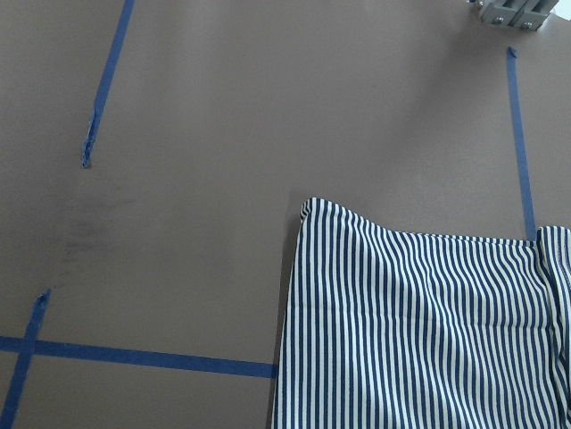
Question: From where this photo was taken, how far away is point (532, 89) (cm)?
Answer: about 42.8 centimeters

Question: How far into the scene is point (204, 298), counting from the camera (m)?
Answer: about 0.322 meters

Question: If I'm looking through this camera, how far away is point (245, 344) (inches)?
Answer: about 12.3 inches

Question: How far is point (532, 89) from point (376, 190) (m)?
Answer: about 0.213 meters

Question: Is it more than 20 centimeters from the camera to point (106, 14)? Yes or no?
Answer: yes

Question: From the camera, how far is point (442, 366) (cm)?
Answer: about 32.1 centimeters

